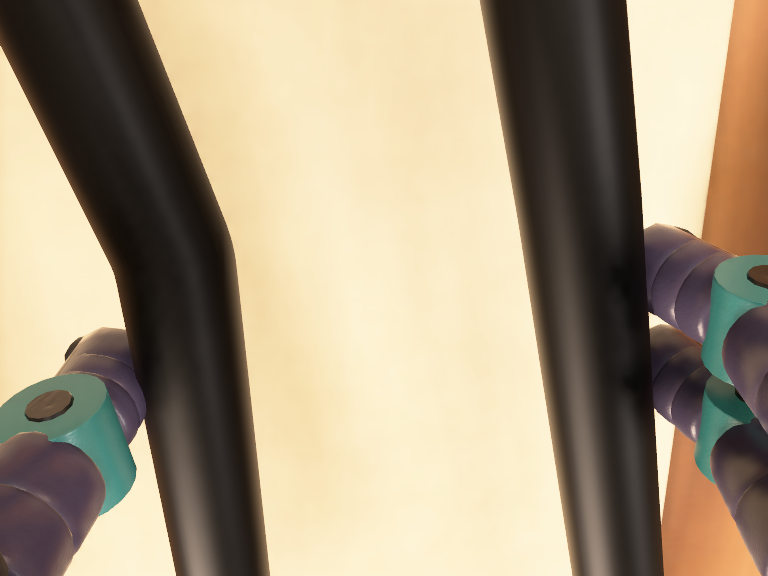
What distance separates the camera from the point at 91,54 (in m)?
0.083

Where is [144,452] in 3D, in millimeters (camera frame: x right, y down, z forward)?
(-80, 55, 234)

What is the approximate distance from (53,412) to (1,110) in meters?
0.114

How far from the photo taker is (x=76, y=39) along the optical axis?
0.082 m

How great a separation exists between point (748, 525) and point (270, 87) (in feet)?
0.458

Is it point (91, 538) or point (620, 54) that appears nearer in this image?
point (620, 54)

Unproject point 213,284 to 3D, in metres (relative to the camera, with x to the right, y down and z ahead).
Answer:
(-0.024, -0.001, 0.101)

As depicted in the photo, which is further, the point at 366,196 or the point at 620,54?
the point at 366,196

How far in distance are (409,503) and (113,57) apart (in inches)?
7.84

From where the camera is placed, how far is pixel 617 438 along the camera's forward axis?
4.44 inches

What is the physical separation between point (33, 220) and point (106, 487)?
11.8 cm

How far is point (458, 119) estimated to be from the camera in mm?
181

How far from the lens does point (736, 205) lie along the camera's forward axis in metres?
0.199

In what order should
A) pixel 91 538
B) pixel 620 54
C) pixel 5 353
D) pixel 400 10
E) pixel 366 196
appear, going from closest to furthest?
pixel 620 54 → pixel 400 10 → pixel 366 196 → pixel 5 353 → pixel 91 538

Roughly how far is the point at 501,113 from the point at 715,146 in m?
0.122

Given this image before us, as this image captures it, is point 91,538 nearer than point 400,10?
No

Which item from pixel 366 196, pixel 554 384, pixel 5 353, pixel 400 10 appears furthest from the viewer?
pixel 5 353

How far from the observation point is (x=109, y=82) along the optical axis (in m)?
0.085

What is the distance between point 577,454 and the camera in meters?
0.117

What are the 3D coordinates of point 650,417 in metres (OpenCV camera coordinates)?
(0.043, 0.021, 0.114)

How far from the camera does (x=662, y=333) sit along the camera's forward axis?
11.6cm

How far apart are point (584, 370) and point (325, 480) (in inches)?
6.09

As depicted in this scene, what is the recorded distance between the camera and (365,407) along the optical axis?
227mm
